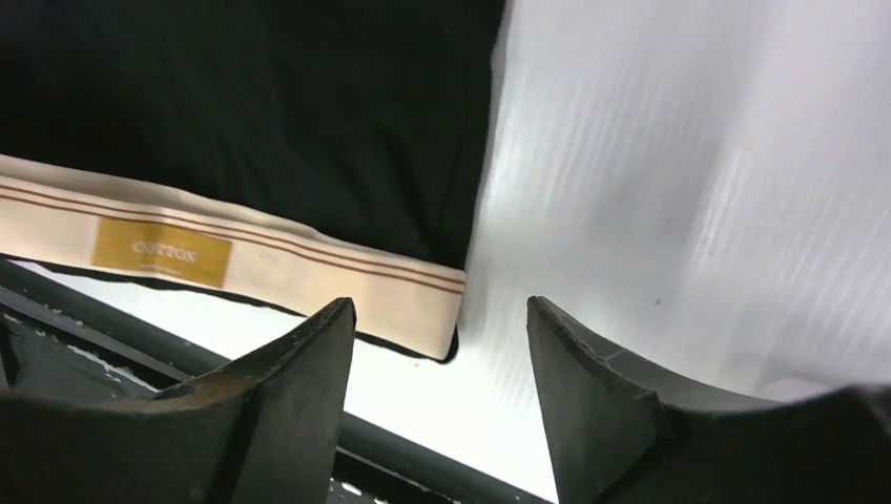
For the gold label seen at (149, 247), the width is 2.3 centimeters.
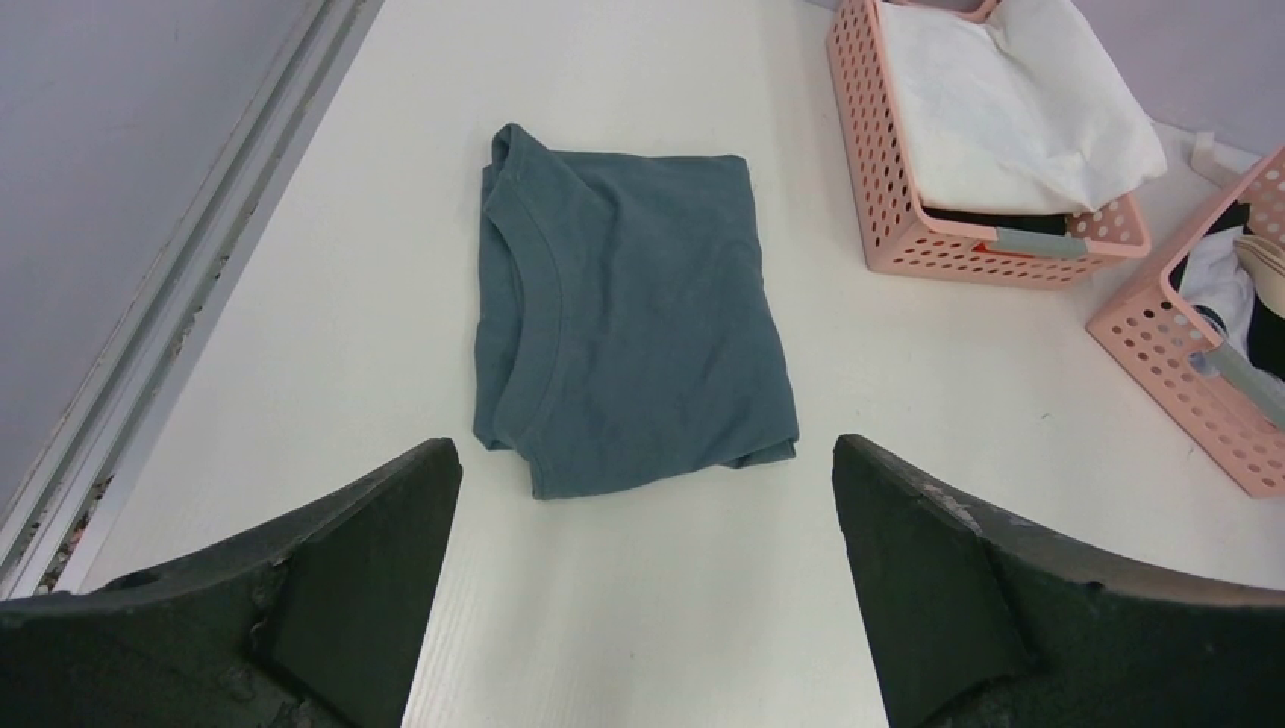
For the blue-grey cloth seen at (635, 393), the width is 19.5 centimeters.
